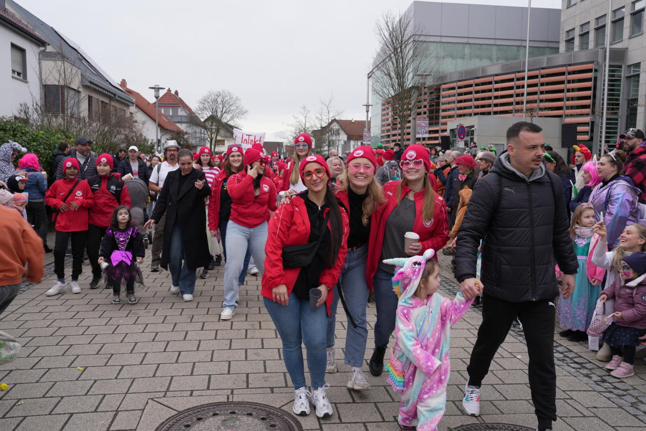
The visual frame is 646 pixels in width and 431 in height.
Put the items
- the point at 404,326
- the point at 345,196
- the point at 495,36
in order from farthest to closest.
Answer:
the point at 495,36 → the point at 345,196 → the point at 404,326

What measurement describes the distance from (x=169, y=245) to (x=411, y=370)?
434 cm

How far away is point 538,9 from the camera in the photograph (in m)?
46.2

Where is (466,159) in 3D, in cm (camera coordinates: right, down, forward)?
(238, -93, 869)

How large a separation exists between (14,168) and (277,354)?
8343 mm

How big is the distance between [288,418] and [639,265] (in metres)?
3.38

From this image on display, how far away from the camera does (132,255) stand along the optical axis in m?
6.75

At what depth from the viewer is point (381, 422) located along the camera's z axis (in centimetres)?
364

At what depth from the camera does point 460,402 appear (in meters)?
4.00

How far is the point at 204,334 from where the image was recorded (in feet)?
17.8

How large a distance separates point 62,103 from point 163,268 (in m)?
17.1

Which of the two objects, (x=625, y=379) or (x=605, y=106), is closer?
(x=625, y=379)

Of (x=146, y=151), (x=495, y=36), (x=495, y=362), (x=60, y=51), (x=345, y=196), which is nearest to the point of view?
(x=345, y=196)

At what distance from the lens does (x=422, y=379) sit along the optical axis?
329cm

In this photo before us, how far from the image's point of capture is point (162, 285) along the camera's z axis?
7.79 meters

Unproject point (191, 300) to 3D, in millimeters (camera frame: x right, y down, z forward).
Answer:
(-1739, 1124, 6841)

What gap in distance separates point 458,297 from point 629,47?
34472 millimetres

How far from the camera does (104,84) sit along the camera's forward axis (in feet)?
110

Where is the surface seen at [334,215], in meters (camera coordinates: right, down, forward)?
(0.09, 0.00, 3.73)

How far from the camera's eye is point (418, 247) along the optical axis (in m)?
3.77

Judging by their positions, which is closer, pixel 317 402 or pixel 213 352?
pixel 317 402

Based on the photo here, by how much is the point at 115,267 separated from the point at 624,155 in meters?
6.22

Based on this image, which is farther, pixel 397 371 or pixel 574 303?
pixel 574 303
